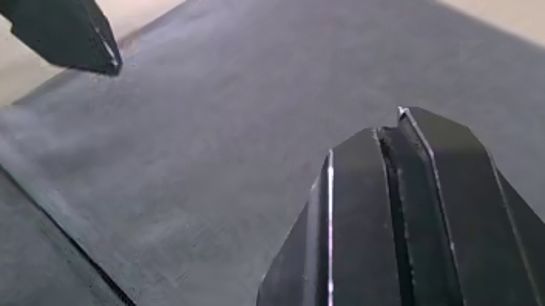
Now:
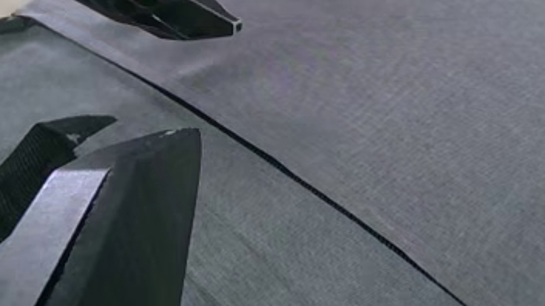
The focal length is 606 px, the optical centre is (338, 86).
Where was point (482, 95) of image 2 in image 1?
out of view
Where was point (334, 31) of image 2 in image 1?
hidden
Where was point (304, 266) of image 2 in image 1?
out of view
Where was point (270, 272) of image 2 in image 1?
out of view
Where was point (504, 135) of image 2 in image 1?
out of view
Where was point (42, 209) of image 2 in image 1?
on the gripper
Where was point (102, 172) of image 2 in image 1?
on the gripper
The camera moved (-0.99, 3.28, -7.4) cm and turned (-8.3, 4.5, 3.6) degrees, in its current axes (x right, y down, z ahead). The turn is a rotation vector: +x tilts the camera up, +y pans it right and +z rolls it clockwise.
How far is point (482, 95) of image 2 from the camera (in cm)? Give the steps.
Match in image 1: out of view, so can't triangulate
Depth ≈ 26.1 cm
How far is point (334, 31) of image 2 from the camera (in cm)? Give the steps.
Match in image 1: hidden, so can't triangulate
Depth ≈ 28.9 cm
